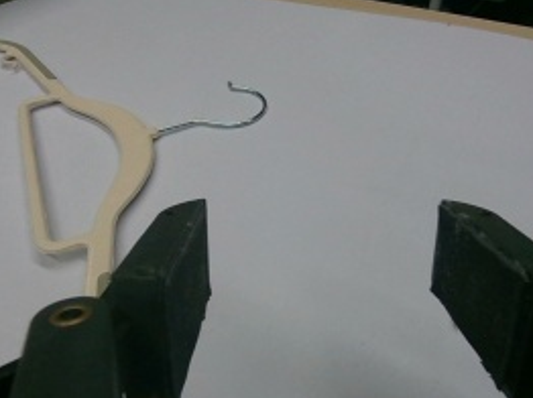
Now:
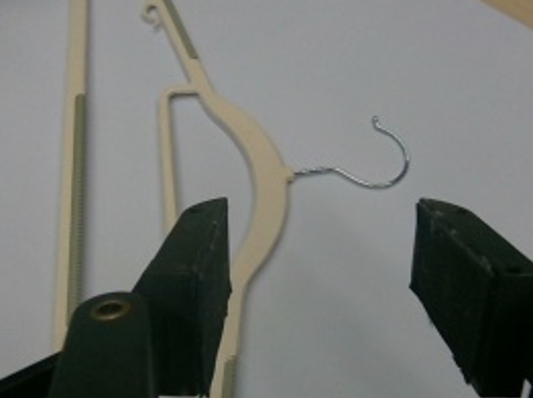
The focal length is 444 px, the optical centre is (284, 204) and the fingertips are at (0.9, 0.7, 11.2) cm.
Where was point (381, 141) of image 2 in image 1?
[239, 96]
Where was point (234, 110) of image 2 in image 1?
[95, 104]
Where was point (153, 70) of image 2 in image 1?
[13, 96]
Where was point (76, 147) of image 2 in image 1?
out of view
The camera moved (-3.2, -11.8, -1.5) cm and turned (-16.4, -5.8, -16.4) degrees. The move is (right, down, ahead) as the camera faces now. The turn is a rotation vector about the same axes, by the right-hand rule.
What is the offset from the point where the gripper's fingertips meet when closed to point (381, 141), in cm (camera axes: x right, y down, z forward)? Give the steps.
In image 1: (239, 96)
Lens distortion: small
With the camera's turn undone = (239, 96) rotated by (16.4, 5.8, 16.4) degrees = (337, -54)
Shift in y = -54 - 141 = -195 px
Pixels from centre = -54 - 204 = -258 px
Depth = (focal length * move down - pixels from centre * move ahead) / shift = (444 * (-11.8) - (-258) * (-1.5)) / (-195) = (-5239.2 - 387) / (-195) = -5626.2 / (-195) = 28.9 cm
Right of the camera = (x - centre x) * depth / focal length = (381 - 284) * 28.9 / 444 = 6.3 cm
Down from the camera = (y - centre y) * depth / focal length = (141 - 204) * 28.9 / 444 = -4.1 cm
Offset = (right, down, depth) - fingertips = (6.3, -4.1, 28.9) - (0.9, 0.7, 11.2) = (5.4, -4.8, 17.7) cm
Between the fingers? no
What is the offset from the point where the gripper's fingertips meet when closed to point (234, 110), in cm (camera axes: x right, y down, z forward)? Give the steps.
In image 1: (95, 104)
Lens distortion: small
With the camera's turn undone = (95, 104) rotated by (16.4, 5.8, 16.4) degrees = (183, -85)
Shift in y = -85 - 110 = -195 px
Pixels from centre = -85 - 204 = -289 px
Depth = (focal length * move down - pixels from centre * move ahead) / shift = (444 * (-11.8) - (-289) * (-1.5)) / (-195) = (-5239.2 - 433.5) / (-195) = -5672.7 / (-195) = 29.1 cm
Right of the camera = (x - centre x) * depth / focal length = (234 - 284) * 29.1 / 444 = -3.3 cm
Down from the camera = (y - centre y) * depth / focal length = (110 - 204) * 29.1 / 444 = -6.2 cm
Offset = (right, down, depth) - fingertips = (-3.3, -6.2, 29.1) - (0.9, 0.7, 11.2) = (-4.2, -6.9, 17.9) cm
Between the fingers? no
